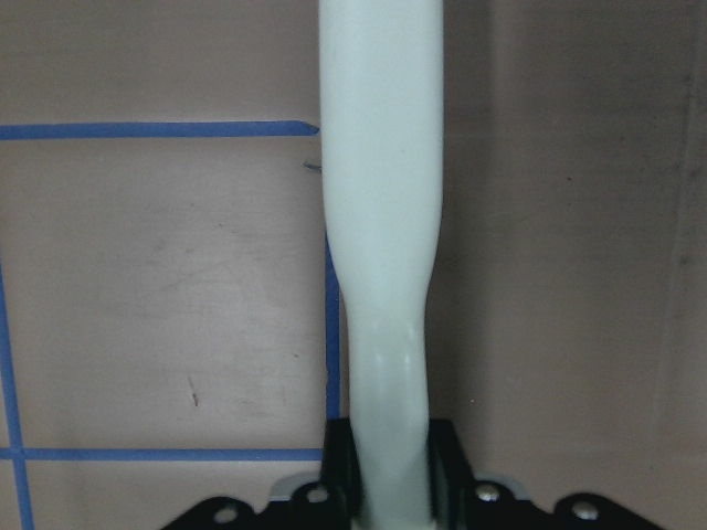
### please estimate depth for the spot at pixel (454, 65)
33.7 centimeters

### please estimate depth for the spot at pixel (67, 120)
34.4 centimeters

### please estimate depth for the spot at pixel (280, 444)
38.3 centimeters

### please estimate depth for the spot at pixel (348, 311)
16.2 centimeters

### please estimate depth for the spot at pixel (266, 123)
34.4 centimeters

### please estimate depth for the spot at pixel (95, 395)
37.8 centimeters

